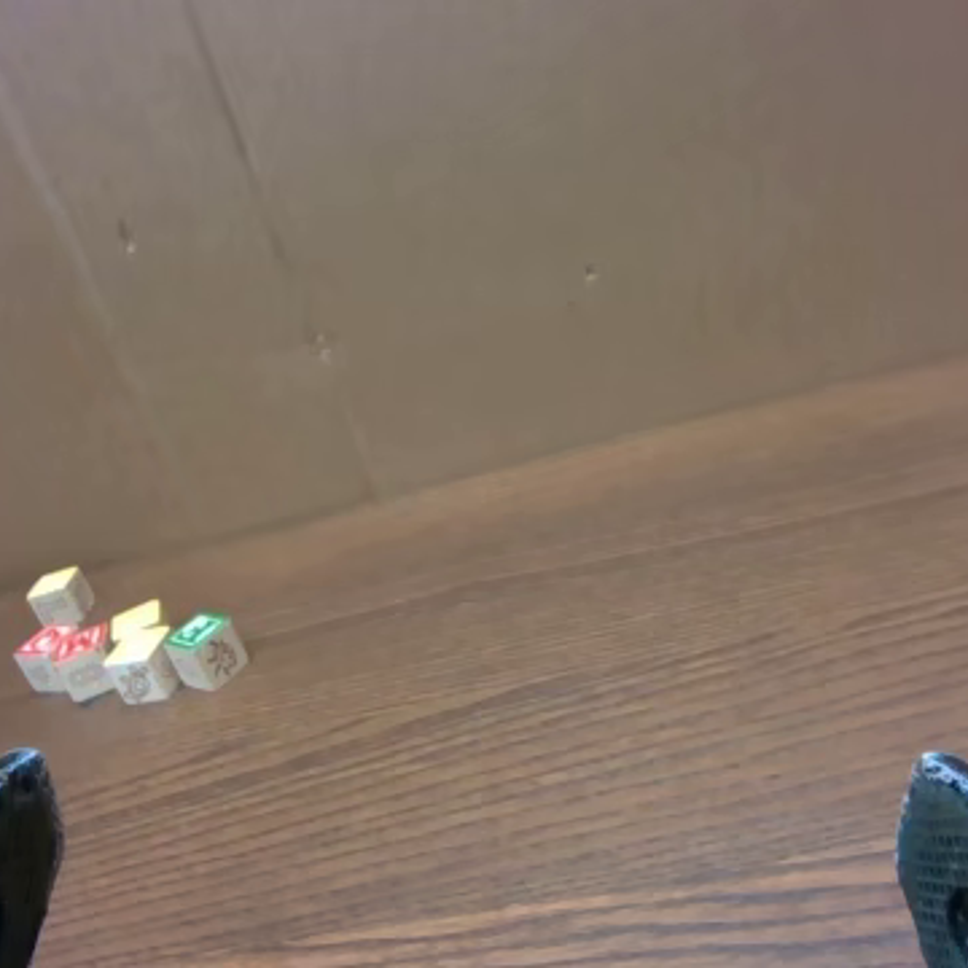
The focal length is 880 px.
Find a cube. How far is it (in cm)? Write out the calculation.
Position in the image: (138, 668)
Opposite edges: (132, 633), (147, 701)
Span in pixels = sqrt((147 - 132)^2 + (701 - 633)^2) = 70 px
Real span ≈ 4.0 cm
Depth = focal length * real span / span in pixels = 880 * 4.0 / 70 = 50.3 cm
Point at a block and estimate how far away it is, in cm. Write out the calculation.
Position in the image: (208, 657)
Opposite edges: (176, 666), (237, 636)
Span in pixels = sqrt((237 - 176)^2 + (666 - 636)^2) = 68 px
Real span ≈ 3.7 cm
Depth = focal length * real span / span in pixels = 880 * 3.7 / 68 = 47.9 cm
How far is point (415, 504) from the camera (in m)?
0.639
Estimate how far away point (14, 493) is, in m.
0.685
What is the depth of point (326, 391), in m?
0.633
